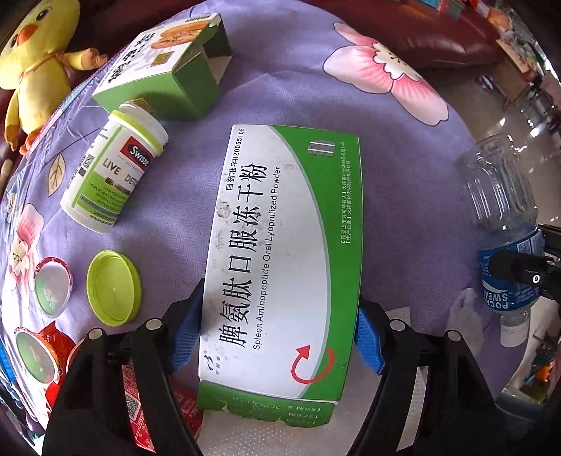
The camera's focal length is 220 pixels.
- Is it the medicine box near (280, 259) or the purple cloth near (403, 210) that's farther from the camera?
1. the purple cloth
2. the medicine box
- 1
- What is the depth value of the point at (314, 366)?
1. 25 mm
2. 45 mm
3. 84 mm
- 3
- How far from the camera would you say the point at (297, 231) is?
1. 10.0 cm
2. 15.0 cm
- 1
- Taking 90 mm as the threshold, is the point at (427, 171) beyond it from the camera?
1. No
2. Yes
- 2
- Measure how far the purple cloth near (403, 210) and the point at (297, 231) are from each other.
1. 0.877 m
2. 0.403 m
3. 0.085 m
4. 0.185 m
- 3
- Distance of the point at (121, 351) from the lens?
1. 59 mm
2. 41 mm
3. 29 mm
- 1
